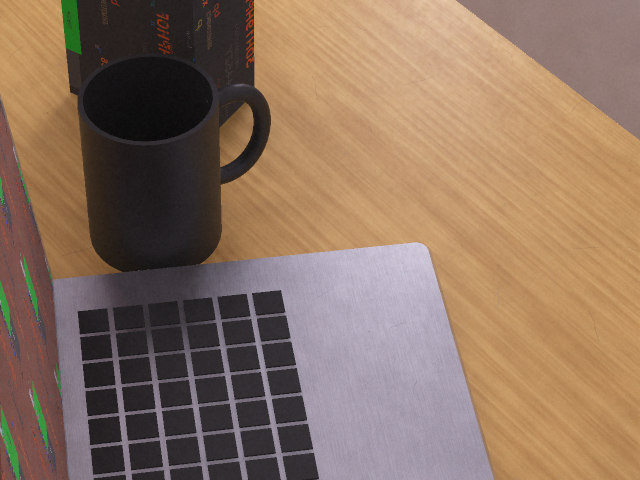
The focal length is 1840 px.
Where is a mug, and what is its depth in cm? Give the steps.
Pixel: (160, 179)
Edge pixels: (168, 55), (189, 264)
Span in the image = √((189 - 168)² + (264 - 55)²) = 210 px
Actual span ≈ 11.7 cm
Depth = focal length · actual span / span in the image = 1840 · 11.7 / 210 = 102.5 cm
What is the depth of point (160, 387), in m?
0.96
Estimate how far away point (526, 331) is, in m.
1.01
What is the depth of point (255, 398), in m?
0.95
